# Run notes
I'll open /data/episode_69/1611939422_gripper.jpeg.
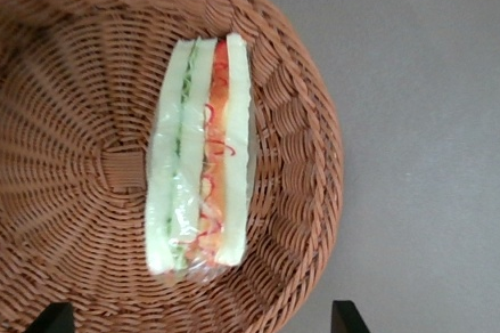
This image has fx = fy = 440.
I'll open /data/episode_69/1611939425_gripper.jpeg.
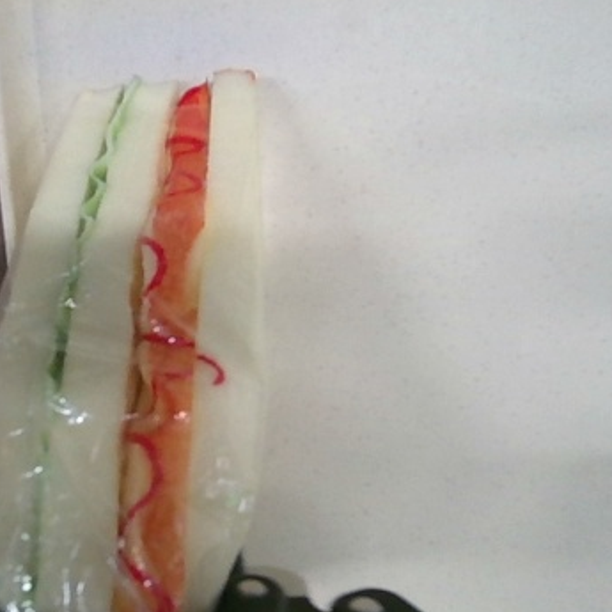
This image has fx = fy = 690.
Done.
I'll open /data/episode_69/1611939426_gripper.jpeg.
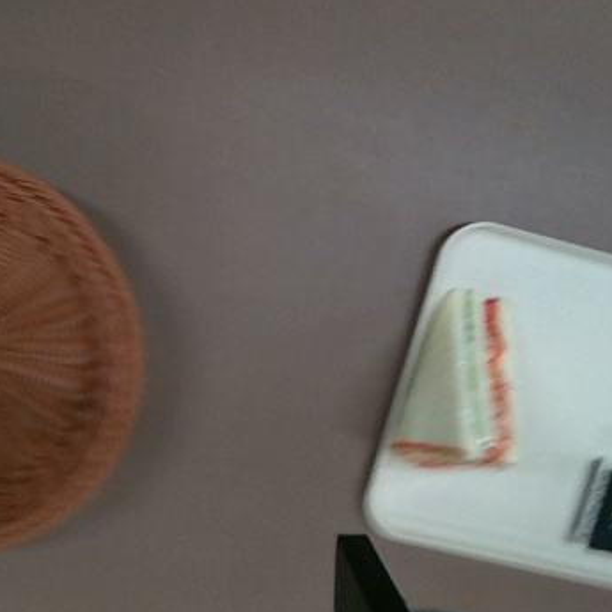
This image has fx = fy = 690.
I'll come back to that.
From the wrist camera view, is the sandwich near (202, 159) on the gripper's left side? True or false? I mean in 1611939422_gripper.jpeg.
true
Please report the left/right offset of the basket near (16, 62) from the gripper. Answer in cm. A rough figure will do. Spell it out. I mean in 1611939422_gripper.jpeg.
left: fifteen centimetres
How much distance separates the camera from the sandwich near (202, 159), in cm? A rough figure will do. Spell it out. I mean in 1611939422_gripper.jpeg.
twenty-three centimetres
